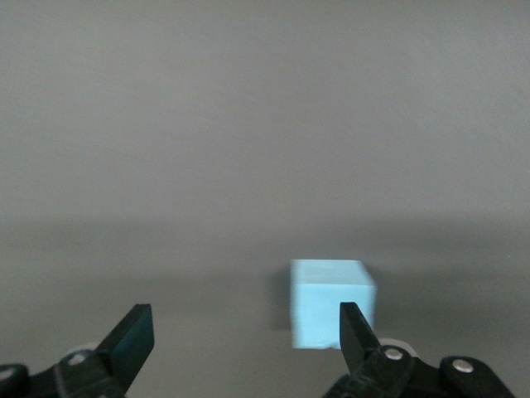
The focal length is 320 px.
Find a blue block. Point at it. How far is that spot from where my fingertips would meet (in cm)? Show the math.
Where the fingertips would meet: pixel (247, 324), depth ≈ 16.4 cm
Blue block: pixel (327, 299), depth ≈ 26.2 cm
Ahead = object depth - fingertip depth = 26.2 - 16.4 = 9.8 cm
Right of the fingertips ≈ 5.9 cm
Down from the fingertips ≈ 1.7 cm
Total distance = sqrt(ahead^2 + right^2 + down^2) = sqrt(9.8^2 + 5.9^2 + 1.7^2) = 11.6 cm
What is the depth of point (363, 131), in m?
0.30
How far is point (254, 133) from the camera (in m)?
0.30
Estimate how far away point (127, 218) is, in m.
0.33
